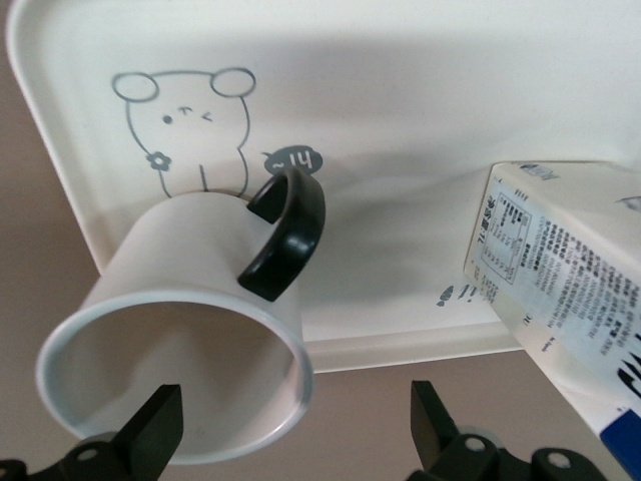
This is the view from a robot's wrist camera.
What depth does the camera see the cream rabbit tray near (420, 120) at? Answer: 18.8 centimeters.
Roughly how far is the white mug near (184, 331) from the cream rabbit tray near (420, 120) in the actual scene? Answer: 16.2 centimeters.
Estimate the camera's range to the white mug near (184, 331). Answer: 20.6 centimeters.
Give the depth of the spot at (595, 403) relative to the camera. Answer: 15.1 centimeters.
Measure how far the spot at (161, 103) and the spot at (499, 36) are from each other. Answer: 15.2 centimeters.
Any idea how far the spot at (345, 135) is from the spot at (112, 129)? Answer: 10.6 centimeters.
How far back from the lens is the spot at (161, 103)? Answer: 17.0 centimeters.
